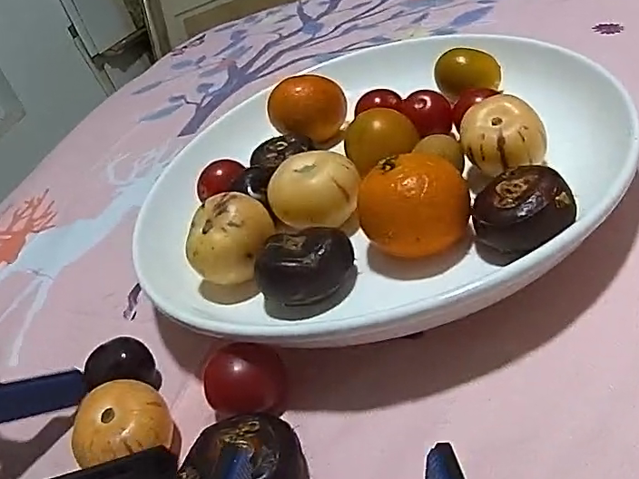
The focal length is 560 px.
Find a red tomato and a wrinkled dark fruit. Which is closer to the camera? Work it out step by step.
Red tomato: at (242, 377), depth ~ 19.9 cm
Wrinkled dark fruit: at (308, 267), depth ~ 22.0 cm
Comparison: 19.9 < 22.0
Closer to the camera: red tomato
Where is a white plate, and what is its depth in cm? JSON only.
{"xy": [590, 119], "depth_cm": 24.4}
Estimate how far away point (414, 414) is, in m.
0.19
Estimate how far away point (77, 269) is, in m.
0.35
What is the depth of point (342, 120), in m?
0.32
